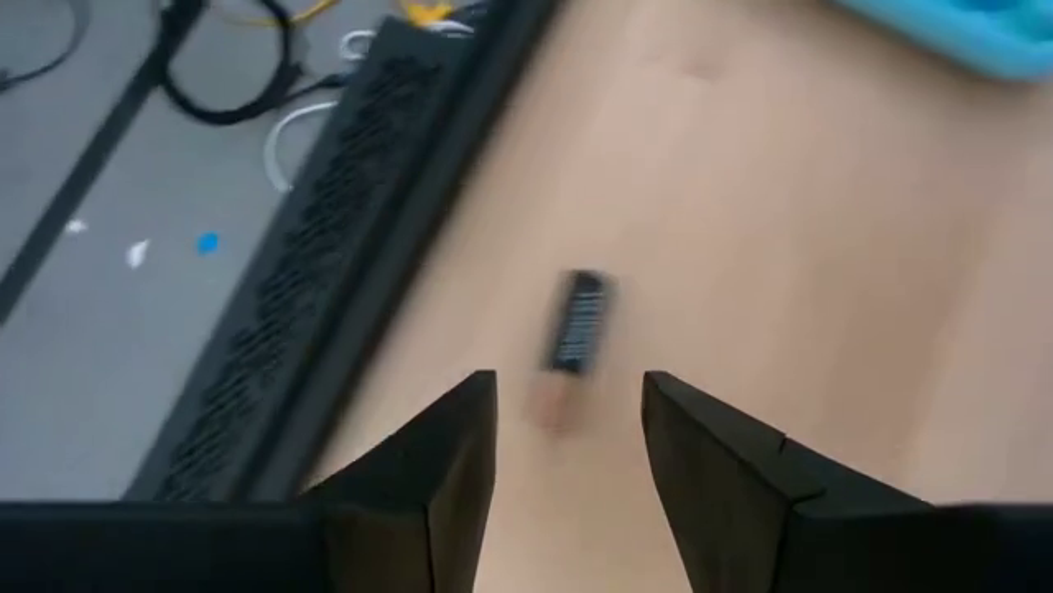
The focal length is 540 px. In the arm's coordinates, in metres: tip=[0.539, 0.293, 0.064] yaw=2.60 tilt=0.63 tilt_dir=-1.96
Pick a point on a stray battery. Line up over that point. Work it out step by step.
Stray battery: pixel (578, 322)
Going straight down, the gripper lands at: (583, 411)
Gap right in the picture ≈ 0.000 m
Gap up in the picture ≈ 0.023 m
Picture right, in the arm's axes = (cos(yaw), sin(yaw)) = (cos(2.60), sin(2.60)) = (-0.857, 0.516)
Picture up, in the arm's axes = (-sin(yaw), cos(yaw)) = (-0.516, -0.857)
Move = gap right × picture right + gap up × picture up = 0.000 × (-0.857, 0.516) + 0.023 × (-0.516, -0.857) = (-0.012, -0.020) m
Goal = tip + move = (0.539, 0.293) + (-0.012, -0.020) = (0.527, 0.273) m
Distance to move = √((-0.012)² + (-0.020)²) = 0.023 m
Lined up before moving (within 0.02 m)? 0.023 ≥ 0.02, so no
